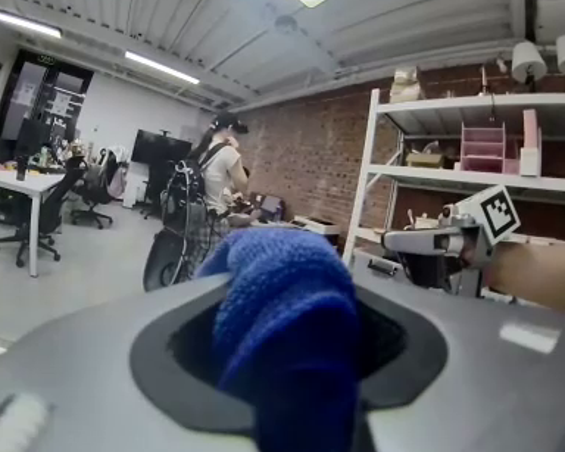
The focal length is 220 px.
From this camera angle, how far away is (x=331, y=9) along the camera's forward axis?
4.542 feet

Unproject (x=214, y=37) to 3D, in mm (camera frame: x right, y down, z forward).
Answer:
(-911, -2382, 2109)

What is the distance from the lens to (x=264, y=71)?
2.883 meters

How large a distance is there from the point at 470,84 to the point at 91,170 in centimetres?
446.4

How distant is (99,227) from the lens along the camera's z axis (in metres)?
2.706

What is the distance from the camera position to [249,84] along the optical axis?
3478 mm

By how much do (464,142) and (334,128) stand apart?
1676 millimetres

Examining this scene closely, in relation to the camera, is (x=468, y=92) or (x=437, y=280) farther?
(x=468, y=92)

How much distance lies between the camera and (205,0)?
4.683ft

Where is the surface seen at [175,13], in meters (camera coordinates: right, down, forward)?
(-1.285, -2.380, 1.650)

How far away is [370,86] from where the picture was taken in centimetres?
203.4

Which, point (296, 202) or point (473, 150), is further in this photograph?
point (296, 202)

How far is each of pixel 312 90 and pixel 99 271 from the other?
3.236 metres

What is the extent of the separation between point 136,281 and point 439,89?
334.3cm

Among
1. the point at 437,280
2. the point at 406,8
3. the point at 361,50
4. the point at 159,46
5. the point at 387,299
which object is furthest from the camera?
the point at 159,46

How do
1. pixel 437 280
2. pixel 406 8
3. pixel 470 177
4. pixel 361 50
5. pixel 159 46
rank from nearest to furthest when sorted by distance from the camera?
pixel 437 280 → pixel 470 177 → pixel 406 8 → pixel 361 50 → pixel 159 46

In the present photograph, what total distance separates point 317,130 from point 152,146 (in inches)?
142.33

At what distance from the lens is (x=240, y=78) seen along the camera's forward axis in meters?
3.282

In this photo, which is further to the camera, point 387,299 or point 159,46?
point 159,46

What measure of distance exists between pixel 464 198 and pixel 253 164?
295.1 centimetres

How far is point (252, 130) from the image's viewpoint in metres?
3.682

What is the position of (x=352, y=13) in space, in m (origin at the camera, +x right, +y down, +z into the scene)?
(0.683, -1.899, 1.388)

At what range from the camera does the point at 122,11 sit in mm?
1517
